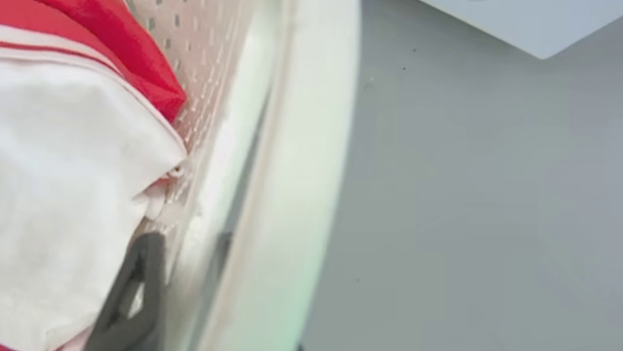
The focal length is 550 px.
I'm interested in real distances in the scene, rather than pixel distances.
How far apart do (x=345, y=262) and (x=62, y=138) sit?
0.139m

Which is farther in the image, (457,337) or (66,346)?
(457,337)

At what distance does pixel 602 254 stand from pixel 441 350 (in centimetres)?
9.2

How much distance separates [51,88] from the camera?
0.601 feet

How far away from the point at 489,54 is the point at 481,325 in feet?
0.428

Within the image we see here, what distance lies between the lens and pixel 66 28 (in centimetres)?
19.3

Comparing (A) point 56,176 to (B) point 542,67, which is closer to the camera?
(A) point 56,176

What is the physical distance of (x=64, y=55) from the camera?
0.186 metres

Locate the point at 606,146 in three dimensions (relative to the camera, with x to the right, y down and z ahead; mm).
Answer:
(140, -13, 301)

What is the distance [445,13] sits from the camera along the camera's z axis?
29.4cm

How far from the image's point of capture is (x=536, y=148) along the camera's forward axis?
0.292 m

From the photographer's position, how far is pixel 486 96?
0.291m

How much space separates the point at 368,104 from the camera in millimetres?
279

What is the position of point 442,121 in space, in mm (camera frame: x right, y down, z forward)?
(60, -25, 283)

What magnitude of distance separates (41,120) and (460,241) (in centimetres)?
19.4

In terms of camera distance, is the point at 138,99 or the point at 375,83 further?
the point at 375,83

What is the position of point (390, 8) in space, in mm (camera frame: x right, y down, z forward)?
(36, -81, 288)

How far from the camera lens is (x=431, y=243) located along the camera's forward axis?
0.270 metres

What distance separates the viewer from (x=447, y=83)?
28.7 cm

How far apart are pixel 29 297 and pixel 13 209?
34 millimetres

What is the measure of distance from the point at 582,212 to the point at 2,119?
26.5cm
